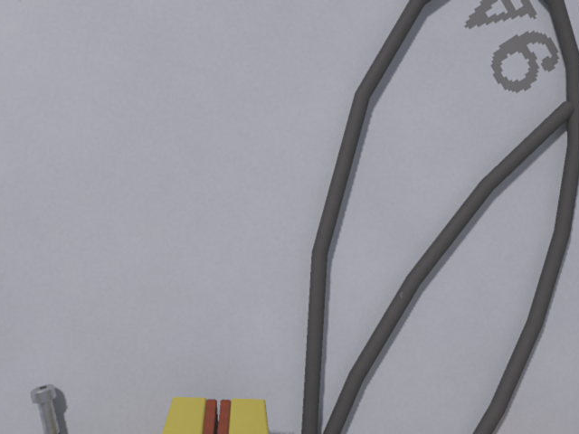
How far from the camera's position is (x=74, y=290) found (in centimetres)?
12.9

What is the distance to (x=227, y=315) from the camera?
13.4 centimetres

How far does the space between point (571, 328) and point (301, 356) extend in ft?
0.202

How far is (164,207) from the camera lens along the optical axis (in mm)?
132

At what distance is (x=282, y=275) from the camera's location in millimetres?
136

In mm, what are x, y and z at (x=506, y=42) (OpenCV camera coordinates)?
(47, -38, 145)

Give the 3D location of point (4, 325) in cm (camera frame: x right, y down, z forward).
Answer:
(-5.6, 2.2, 12.6)

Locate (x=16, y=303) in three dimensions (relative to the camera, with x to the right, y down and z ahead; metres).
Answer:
(-0.054, 0.017, 0.127)

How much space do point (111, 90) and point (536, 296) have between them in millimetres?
100

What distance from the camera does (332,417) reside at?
13.7 centimetres

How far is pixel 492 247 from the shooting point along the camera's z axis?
0.145m

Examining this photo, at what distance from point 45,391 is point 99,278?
24mm

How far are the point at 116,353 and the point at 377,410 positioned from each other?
5.7cm

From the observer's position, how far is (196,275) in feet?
0.437

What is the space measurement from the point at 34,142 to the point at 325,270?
0.209 feet

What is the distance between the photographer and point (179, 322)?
13.3 centimetres

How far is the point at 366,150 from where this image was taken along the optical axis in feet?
0.457
